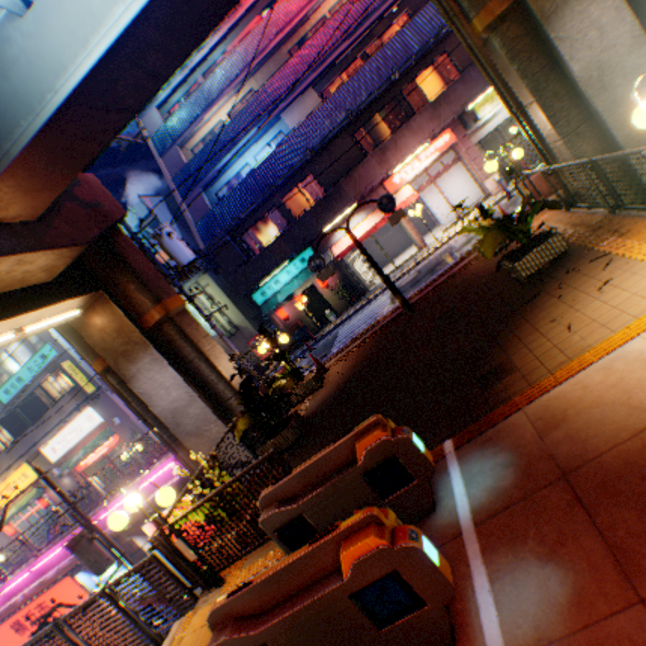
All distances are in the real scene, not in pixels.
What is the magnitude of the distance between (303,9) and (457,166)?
11612 mm

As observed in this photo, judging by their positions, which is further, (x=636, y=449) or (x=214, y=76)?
(x=214, y=76)

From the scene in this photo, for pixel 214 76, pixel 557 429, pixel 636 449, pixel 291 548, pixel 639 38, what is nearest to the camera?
pixel 636 449

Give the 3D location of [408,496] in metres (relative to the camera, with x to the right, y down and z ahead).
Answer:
(0.97, 1.96, 5.28)

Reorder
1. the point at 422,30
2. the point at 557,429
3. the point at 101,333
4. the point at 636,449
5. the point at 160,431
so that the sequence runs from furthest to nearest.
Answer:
the point at 422,30 > the point at 160,431 > the point at 101,333 > the point at 557,429 > the point at 636,449

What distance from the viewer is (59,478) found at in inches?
1240

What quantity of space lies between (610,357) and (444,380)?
10.2ft

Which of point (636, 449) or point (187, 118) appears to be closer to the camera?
point (636, 449)

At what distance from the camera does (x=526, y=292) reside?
30.0ft

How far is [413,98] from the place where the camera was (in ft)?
80.8

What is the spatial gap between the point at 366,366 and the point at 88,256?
8.54m

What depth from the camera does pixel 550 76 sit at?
1149cm

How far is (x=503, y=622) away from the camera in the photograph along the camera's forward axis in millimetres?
3483

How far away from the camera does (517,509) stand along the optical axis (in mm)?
4403

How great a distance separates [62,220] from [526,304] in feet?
34.7

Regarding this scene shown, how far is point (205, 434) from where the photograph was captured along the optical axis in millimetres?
14557

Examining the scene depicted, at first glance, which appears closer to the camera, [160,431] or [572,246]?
[572,246]

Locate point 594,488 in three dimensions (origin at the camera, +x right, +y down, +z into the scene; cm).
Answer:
(231, 142, 399)

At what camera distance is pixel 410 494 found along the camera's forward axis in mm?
5278

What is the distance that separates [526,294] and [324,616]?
283 inches

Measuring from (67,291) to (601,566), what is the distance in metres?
12.9

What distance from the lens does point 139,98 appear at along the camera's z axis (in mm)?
9948

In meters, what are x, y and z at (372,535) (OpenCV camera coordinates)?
(0.37, 1.59, 3.49)
